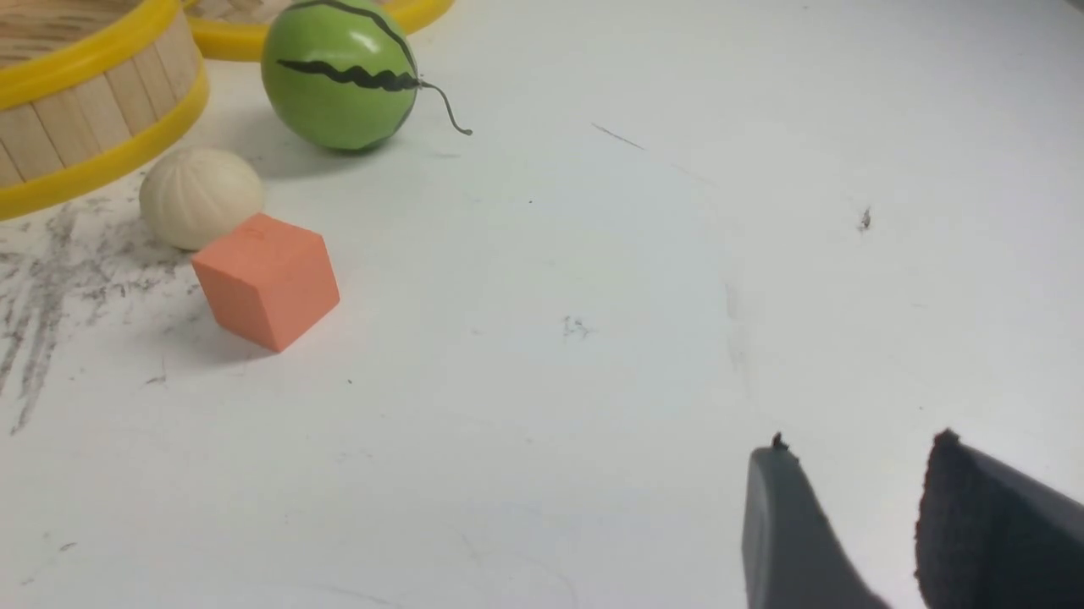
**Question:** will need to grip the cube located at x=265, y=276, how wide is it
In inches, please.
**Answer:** around 2.1 inches

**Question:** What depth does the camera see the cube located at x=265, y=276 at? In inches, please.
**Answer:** around 11.1 inches

